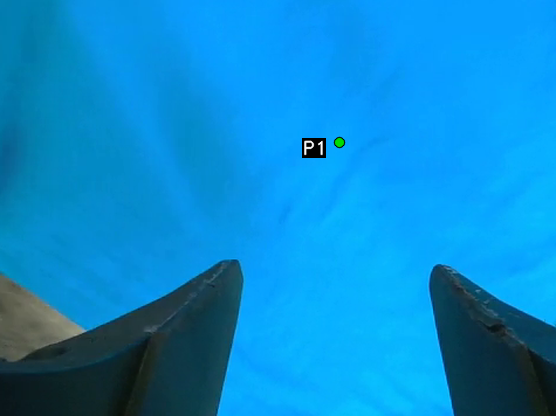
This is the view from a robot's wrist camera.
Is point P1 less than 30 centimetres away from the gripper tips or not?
Yes.
